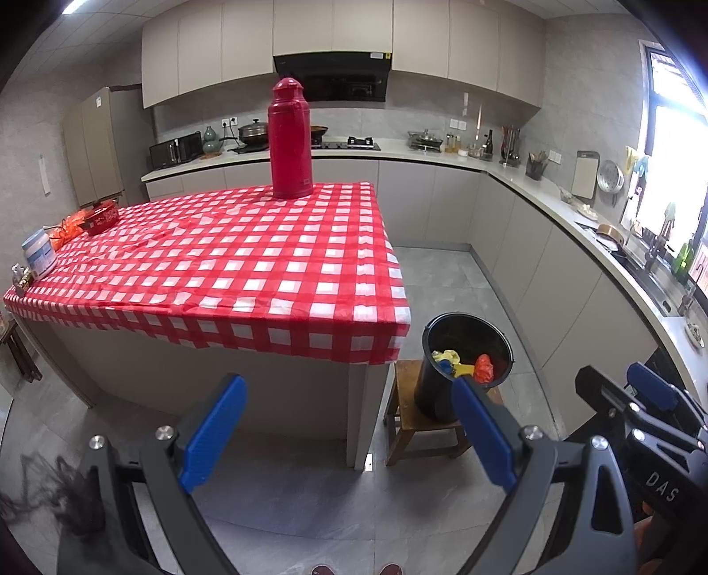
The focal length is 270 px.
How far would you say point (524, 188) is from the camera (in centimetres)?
132.7

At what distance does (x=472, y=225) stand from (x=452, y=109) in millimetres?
1148

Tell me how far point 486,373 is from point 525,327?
1.09m

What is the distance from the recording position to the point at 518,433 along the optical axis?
2.86 inches

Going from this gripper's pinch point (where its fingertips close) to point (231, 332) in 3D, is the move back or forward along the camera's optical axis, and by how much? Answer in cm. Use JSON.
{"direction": "forward", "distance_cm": 28.1}

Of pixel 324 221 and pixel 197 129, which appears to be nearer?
pixel 324 221

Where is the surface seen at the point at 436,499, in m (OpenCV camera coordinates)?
(0.372, 0.808, 0.833)

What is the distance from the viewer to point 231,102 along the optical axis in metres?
1.88

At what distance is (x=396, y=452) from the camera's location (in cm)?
85.6

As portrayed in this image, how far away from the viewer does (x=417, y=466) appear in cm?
95.4

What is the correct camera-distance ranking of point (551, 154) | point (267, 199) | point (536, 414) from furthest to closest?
point (551, 154), point (536, 414), point (267, 199)

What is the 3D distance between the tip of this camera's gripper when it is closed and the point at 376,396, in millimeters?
438

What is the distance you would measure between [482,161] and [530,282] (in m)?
1.31

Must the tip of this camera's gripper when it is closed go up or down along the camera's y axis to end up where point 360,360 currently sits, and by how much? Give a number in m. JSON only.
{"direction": "down", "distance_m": 0.061}

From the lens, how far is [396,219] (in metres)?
2.14

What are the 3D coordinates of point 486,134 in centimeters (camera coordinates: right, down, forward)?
(137.9, -162.5, 200.5)

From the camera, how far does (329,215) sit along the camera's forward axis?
26.63 inches

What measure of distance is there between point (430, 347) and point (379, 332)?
36.6cm

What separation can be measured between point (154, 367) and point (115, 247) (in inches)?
18.63

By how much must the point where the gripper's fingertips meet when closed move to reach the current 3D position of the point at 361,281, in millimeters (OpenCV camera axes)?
(28, -68, 327)

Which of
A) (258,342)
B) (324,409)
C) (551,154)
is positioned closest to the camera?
(258,342)

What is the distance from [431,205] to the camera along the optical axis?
6.667ft

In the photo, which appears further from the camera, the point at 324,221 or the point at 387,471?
the point at 387,471

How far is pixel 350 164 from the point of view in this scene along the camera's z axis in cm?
183.1

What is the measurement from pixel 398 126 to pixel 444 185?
0.76 metres

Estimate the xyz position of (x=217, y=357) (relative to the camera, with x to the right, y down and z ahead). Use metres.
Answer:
(-0.379, 0.167, 0.725)
